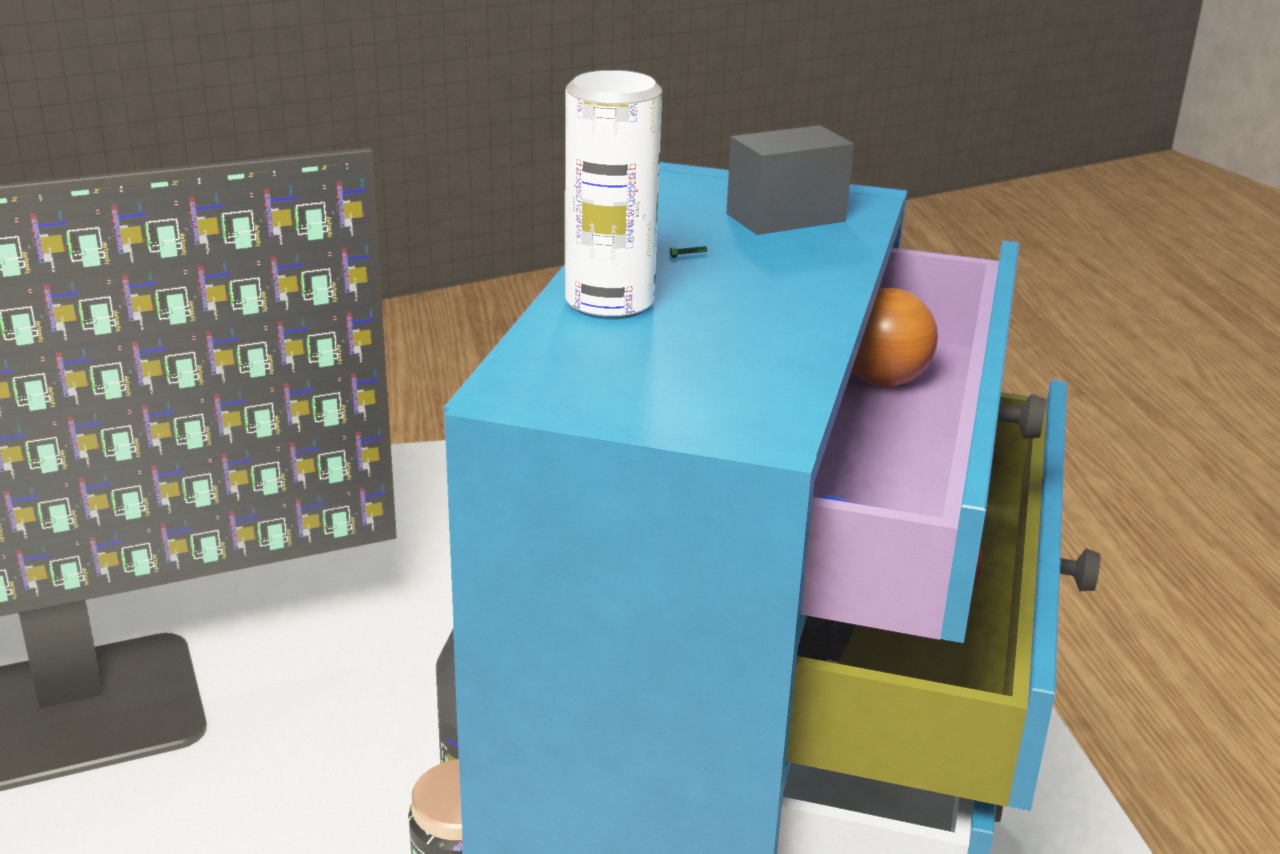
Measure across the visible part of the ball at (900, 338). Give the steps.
True size ≈ 6.2 cm
Edge pixels: (885, 385), (915, 296)
Size in the image = sqrt((915 - 885)^2 + (385 - 296)^2) = 94 px
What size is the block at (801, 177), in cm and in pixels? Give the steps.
True size ≈ 8.3 cm
Edge pixels: (728, 187), (850, 172)
Size in the image = sqrt((850 - 728)^2 + (187 - 172)^2) = 123 px
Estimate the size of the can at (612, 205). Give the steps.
True size ≈ 14.0 cm
Edge pixels: (612, 319), (614, 71)
Size in the image = sqrt((614 - 612)^2 + (319 - 71)^2) = 248 px
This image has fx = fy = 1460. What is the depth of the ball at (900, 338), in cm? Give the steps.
Distance = focal length * true size / size in the image = 1460 * 6.2 / 94 = 96.3 cm
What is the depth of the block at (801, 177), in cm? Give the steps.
Distance = focal length * true size / size in the image = 1460 * 8.3 / 123 = 98.5 cm
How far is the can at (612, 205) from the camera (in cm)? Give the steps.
Distance = focal length * true size / size in the image = 1460 * 14.0 / 248 = 82.4 cm
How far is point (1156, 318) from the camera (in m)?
3.691
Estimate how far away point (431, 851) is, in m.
1.036
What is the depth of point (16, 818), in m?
1.214
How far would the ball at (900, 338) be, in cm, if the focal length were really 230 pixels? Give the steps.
Distance = focal length * true size / size in the image = 230 * 6.2 / 94 = 15.2 cm
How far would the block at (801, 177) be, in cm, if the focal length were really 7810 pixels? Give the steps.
Distance = focal length * true size / size in the image = 7810 * 8.3 / 123 = 527.0 cm
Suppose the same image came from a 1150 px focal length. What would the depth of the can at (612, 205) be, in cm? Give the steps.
Distance = focal length * true size / size in the image = 1150 * 14.0 / 248 = 64.9 cm
